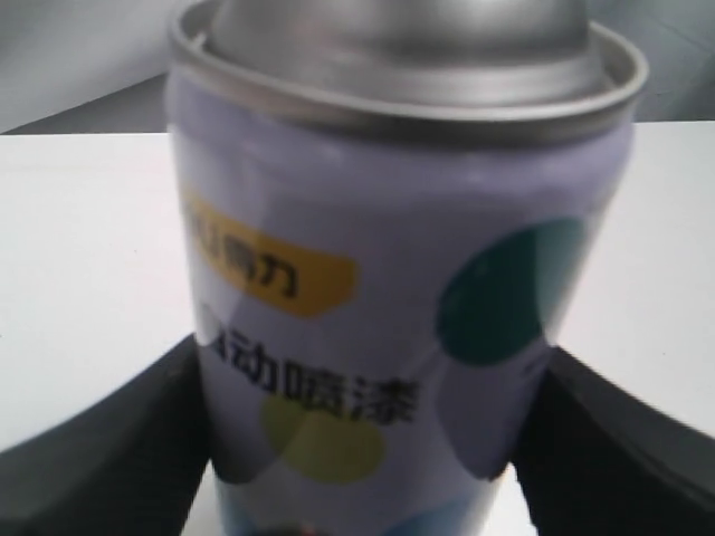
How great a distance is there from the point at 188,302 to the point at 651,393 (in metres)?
0.180

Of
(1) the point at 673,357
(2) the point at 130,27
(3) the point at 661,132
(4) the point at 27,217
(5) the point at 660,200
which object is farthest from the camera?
(2) the point at 130,27

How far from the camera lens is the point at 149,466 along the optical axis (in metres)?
0.086

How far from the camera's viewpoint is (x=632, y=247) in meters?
0.290

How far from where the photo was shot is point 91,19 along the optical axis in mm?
522

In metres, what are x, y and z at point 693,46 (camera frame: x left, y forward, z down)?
(-0.461, 0.759, -0.270)

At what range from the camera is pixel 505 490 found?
168 mm

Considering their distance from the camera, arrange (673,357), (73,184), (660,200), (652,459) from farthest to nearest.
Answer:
(660,200) > (73,184) > (673,357) > (652,459)

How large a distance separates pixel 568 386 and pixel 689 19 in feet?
2.696

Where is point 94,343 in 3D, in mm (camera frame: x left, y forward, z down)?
(92, 196, 35)

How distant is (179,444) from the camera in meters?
0.097

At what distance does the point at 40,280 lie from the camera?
0.219 m

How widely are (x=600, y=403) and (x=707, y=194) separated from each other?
0.324 meters

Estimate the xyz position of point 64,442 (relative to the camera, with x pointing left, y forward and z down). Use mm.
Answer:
(41, 77, 28)

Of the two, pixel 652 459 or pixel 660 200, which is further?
pixel 660 200

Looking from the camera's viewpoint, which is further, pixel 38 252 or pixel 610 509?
pixel 38 252

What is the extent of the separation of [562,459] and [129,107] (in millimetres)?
587

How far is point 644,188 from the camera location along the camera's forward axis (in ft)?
1.146

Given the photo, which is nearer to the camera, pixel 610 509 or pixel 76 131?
pixel 610 509

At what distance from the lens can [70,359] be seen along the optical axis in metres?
0.189

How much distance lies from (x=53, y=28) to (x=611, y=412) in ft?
1.913

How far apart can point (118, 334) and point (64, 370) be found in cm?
2.1

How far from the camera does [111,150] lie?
1.014 ft
